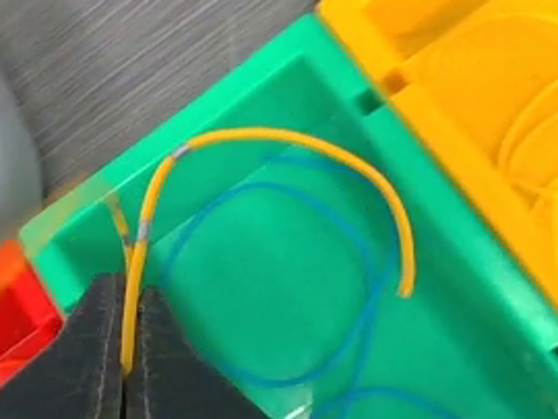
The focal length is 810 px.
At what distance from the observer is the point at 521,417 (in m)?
0.299

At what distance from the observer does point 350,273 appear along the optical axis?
31.7 cm

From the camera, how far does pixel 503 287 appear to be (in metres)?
0.234

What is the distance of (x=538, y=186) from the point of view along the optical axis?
306 millimetres

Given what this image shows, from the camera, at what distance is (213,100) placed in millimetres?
255

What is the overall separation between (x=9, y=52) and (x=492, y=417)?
253 millimetres

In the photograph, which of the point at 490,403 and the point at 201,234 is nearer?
the point at 490,403

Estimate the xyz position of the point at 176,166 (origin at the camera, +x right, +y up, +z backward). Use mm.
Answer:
(-37, 15, -287)

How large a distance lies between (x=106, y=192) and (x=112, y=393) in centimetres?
17.0

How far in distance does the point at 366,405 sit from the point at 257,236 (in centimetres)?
7.6

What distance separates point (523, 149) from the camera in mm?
312

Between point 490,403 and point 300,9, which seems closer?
point 490,403

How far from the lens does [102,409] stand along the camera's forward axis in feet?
0.281

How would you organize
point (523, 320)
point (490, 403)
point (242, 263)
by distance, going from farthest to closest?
point (242, 263)
point (490, 403)
point (523, 320)

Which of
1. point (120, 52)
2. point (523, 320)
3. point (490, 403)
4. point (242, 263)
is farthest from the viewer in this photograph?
point (120, 52)

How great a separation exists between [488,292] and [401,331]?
7.8 centimetres

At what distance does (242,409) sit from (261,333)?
0.232 m

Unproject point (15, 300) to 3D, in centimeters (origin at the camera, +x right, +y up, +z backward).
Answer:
(-9.1, -3.2, -27.0)

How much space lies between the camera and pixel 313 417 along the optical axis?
0.312 meters

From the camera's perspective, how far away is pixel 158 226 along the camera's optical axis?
319 mm

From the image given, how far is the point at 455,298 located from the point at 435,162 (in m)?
0.075

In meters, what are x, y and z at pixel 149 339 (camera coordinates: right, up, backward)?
(-0.018, -0.018, -0.111)

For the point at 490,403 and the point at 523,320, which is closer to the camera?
the point at 523,320
